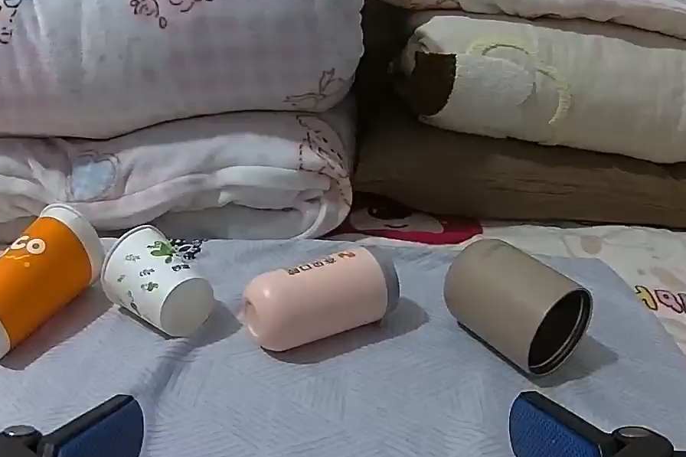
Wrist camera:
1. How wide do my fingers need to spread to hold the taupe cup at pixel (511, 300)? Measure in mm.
74 millimeters
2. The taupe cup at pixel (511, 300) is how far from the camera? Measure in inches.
16.0 inches
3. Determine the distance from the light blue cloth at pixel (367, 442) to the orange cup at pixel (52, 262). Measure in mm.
297 millimeters
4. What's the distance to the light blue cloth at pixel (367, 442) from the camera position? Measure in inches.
14.1 inches
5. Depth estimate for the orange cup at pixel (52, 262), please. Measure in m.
0.443 meters
